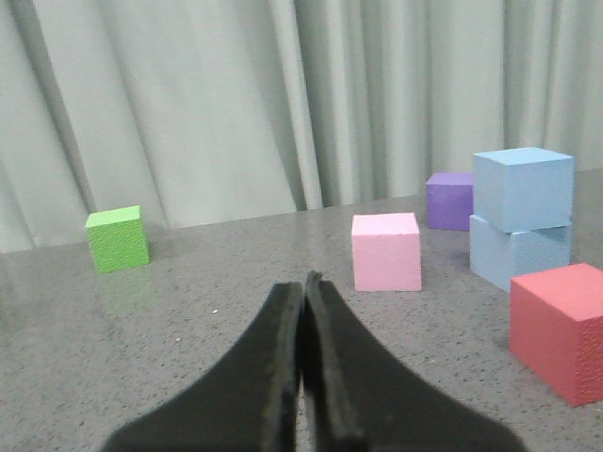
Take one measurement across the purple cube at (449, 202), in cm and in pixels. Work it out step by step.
Physical size ≈ 7.5 cm
Endpoints: (449, 172), (449, 229)
Size in the image = 229 − 172 = 57 px
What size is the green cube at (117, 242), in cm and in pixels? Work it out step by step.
Physical size ≈ 7.5 cm
Endpoints: (111, 210), (122, 268)
Size in the image = √((122 − 111)² + (268 − 210)²) = 59 px
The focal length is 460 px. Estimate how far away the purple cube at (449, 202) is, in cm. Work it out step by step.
Distance from the camera = focal length × physical size ÷ size in the image = 460 × 7.5 ÷ 57 = 60.5 cm
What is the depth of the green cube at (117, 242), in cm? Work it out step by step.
Distance from the camera = focal length × physical size ÷ size in the image = 460 × 7.5 ÷ 59 = 58.5 cm
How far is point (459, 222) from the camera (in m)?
0.575
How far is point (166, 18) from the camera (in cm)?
63.6
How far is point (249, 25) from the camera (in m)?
0.651
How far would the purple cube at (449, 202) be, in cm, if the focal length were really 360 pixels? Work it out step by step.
Distance from the camera = focal length × physical size ÷ size in the image = 360 × 7.5 ÷ 57 = 47.4 cm
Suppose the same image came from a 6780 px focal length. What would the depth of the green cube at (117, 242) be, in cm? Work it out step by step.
Distance from the camera = focal length × physical size ÷ size in the image = 6780 × 7.5 ÷ 59 = 861.9 cm
